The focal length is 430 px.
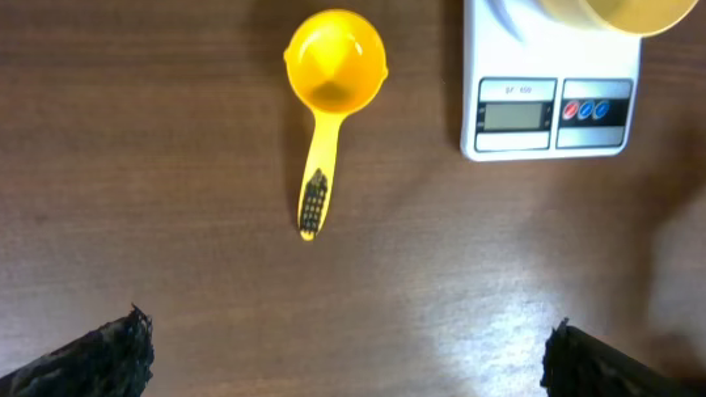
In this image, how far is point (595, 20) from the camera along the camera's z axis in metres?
0.26

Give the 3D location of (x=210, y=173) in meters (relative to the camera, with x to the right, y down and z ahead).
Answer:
(-0.099, -0.017, 0.294)

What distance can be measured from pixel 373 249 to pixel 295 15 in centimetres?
18.0

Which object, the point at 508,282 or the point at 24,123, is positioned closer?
the point at 24,123

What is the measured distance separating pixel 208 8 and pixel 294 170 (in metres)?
0.12

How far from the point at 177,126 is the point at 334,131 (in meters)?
0.11

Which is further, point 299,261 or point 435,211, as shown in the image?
point 435,211

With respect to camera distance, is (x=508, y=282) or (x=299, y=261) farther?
(x=508, y=282)

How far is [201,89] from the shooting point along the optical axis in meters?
0.28

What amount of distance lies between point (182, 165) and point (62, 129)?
0.247ft

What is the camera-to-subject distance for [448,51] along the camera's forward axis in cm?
32.4

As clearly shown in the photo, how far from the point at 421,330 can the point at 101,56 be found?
1.002ft

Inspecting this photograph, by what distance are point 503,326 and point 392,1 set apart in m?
0.28

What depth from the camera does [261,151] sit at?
0.985ft

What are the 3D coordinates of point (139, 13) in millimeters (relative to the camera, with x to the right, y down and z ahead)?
(-137, -119, 270)

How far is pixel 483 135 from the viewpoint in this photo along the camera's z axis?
32.2 centimetres

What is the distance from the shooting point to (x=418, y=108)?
325 millimetres

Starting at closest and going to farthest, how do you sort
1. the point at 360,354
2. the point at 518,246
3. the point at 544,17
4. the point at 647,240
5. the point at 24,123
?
the point at 24,123, the point at 544,17, the point at 360,354, the point at 518,246, the point at 647,240

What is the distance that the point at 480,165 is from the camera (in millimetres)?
344

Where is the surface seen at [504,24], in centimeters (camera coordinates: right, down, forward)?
(11.0, -12.6, 30.5)

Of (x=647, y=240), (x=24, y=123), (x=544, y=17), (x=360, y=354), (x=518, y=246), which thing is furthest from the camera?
(x=647, y=240)

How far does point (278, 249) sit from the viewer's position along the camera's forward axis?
31.3 centimetres

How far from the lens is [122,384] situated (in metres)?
0.09
